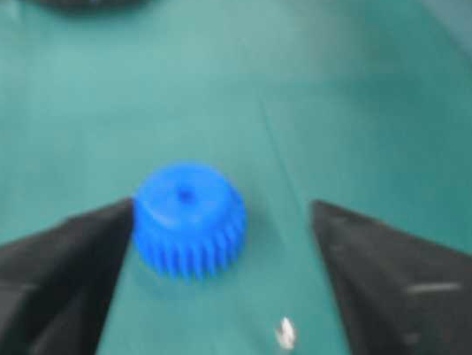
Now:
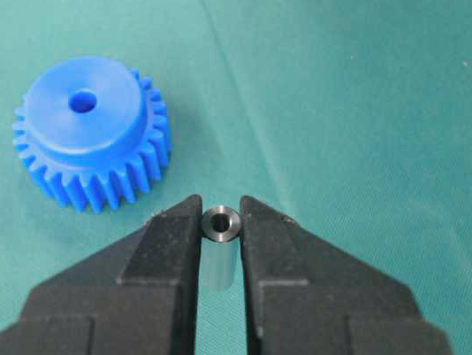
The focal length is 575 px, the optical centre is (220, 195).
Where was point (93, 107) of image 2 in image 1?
[192, 194]
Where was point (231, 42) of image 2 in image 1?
[292, 164]
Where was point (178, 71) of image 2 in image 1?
[250, 181]
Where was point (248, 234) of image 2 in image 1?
on the gripper
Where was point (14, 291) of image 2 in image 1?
[116, 332]
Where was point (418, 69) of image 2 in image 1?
[442, 191]
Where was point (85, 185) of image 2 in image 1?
[181, 251]
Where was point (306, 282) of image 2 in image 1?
on the gripper
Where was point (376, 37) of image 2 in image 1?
[408, 167]
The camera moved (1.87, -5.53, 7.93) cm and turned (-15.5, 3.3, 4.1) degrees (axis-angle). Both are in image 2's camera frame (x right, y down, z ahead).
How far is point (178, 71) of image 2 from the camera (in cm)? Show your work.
Match in image 1: (250, 181)
Lens distortion: small
Corrected for the turn = (250, 181) rotated by (15.5, -3.3, -4.1) degrees = (210, 20)
Parallax in y = 20 − 71 = -51 px
Pixels from centre = 20 − 195 = -175 px
Depth = (focal length × move down − pixels from centre × move ahead) / parallax = (575 × (-5.53) − (-175) × 7.93) / (-51) = (-3179.75 − (-1387.75)) / (-51) = -1792 / (-51) = 35.1 cm
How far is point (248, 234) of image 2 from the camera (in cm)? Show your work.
Match in image 1: it moves with the camera, so can't triangulate
Depth by eye ≈ 12.3 cm
